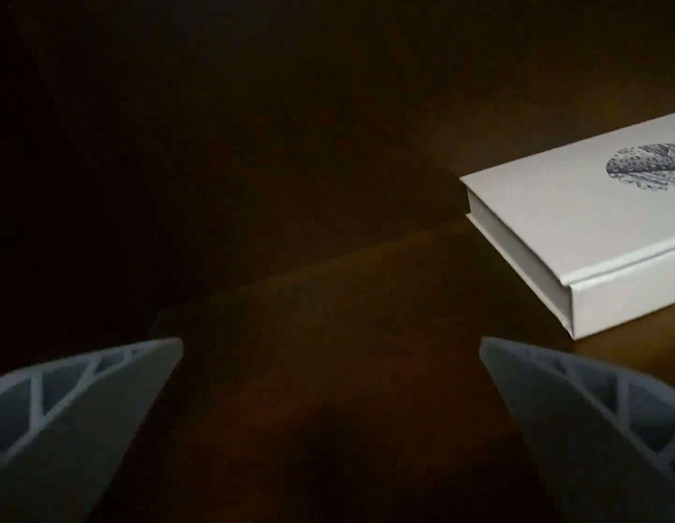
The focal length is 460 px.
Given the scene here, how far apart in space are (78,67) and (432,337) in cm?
28.9

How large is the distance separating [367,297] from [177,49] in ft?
0.690

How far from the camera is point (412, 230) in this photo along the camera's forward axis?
0.360m

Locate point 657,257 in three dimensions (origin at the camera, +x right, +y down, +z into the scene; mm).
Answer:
(151, 0, 203)

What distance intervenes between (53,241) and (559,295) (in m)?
0.288

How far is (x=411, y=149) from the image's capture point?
33.2 centimetres

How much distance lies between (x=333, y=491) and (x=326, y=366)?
0.077 m

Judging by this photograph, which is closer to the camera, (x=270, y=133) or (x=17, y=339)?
(x=17, y=339)

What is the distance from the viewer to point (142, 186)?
32.4 centimetres

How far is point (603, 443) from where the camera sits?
70 millimetres

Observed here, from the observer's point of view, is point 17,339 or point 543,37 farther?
point 543,37

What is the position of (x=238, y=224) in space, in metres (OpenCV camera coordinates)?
(-0.076, -0.028, 0.346)

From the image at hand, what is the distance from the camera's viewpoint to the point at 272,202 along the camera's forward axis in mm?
341

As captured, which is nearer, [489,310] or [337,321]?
[489,310]

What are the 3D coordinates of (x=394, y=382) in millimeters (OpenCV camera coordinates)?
(29, 62, 234)

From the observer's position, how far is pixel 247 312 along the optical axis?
32.9cm

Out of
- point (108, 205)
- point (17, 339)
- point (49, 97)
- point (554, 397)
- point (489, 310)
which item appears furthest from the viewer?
point (108, 205)

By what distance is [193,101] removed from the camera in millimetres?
300

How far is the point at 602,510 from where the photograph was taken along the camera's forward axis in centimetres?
7.1

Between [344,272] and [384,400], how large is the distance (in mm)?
129

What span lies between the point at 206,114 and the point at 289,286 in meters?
0.140

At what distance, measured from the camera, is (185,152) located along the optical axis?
31.6 cm

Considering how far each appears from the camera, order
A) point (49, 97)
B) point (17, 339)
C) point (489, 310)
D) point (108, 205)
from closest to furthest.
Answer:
point (17, 339) < point (489, 310) < point (49, 97) < point (108, 205)
